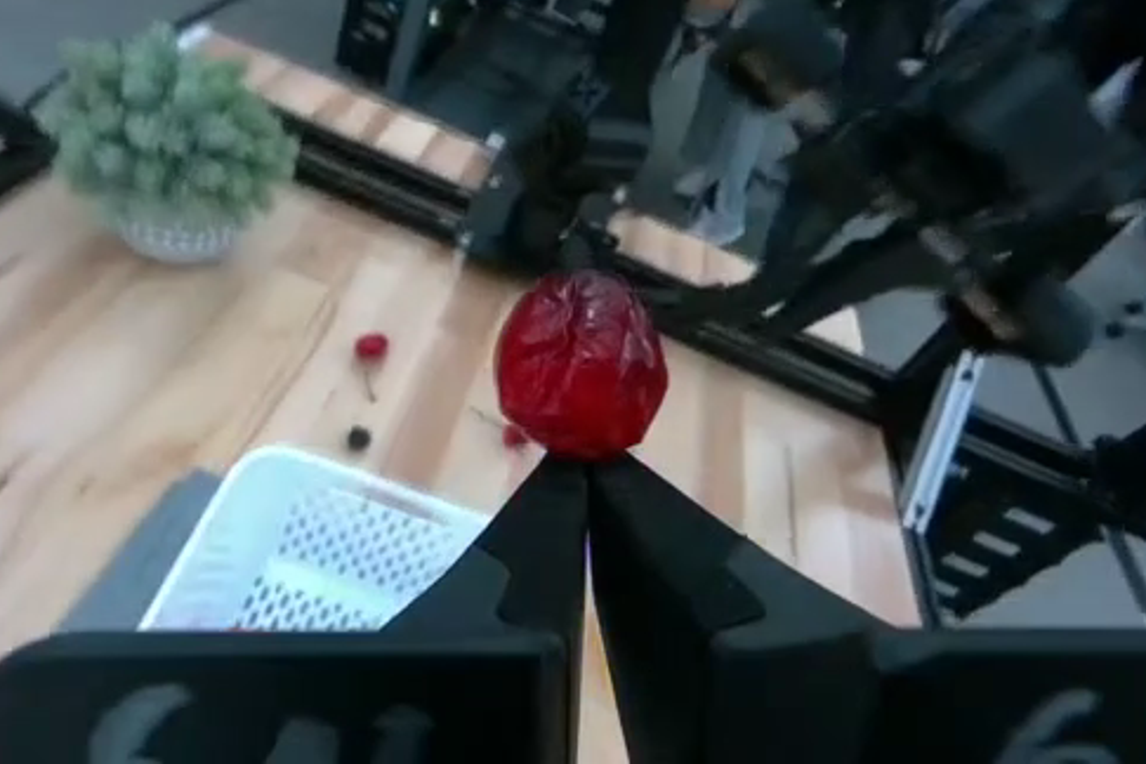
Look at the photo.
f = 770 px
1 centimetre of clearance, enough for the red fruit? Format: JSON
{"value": false}
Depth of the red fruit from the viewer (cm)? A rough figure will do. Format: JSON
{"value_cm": 9}
